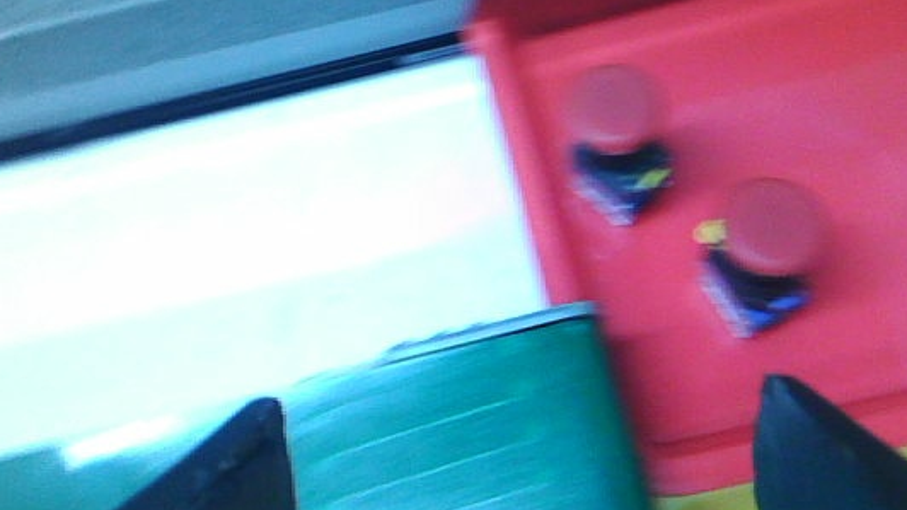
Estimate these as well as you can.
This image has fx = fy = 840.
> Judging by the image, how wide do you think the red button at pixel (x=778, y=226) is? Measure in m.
0.035 m.
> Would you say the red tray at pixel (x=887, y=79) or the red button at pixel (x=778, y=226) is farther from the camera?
The red tray.
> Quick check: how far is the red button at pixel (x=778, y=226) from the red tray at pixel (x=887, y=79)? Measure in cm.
15.1 cm.
